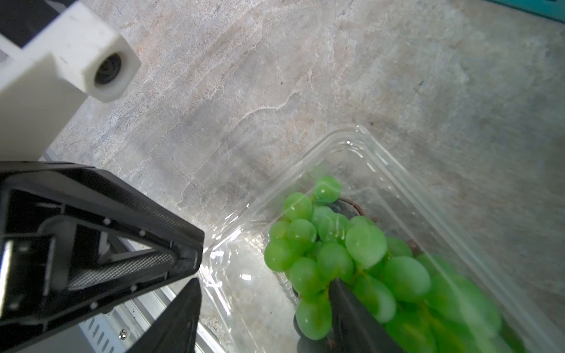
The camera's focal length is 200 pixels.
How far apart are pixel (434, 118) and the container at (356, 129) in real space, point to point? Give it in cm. 5.6
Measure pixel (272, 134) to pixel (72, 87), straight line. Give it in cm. 13.9
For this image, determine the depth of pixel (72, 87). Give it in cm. 7.7
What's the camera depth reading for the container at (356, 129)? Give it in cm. 16.9
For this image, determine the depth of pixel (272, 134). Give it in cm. 19.2
